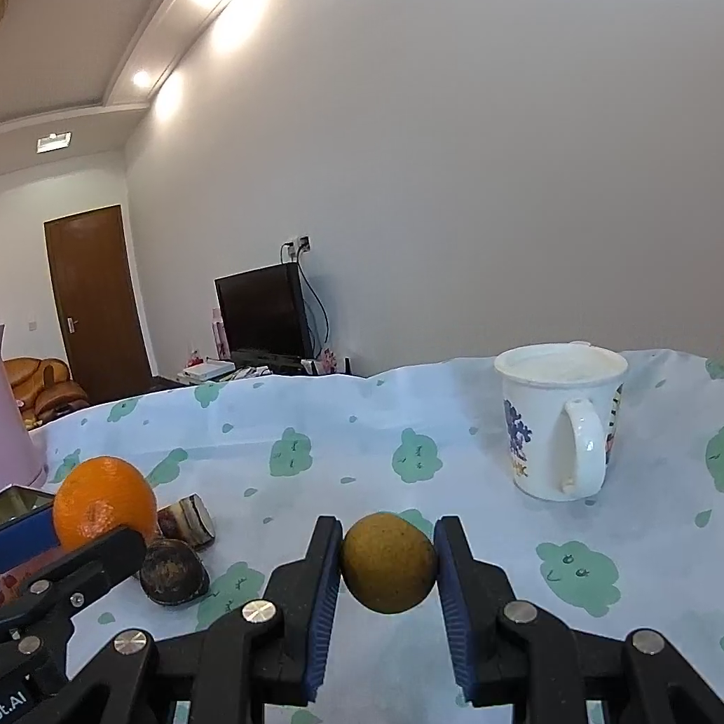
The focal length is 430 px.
To drag the white mug away from the small yellow-brown fruit @ (388, 563), should I pull it leftward in the picture?
no
If this photo were flipped vertically, which side of the white mug would the orange @ (104, 493) appear on, left or right?
left
If you listed the objects in the order a Hebrew reader scans a line, which comes last, the small yellow-brown fruit @ (388, 563) or the orange @ (104, 493)?
the orange
Which is safer from a crop that removes the bottom part of the photo, the white mug or the small yellow-brown fruit @ (388, 563)?
the white mug
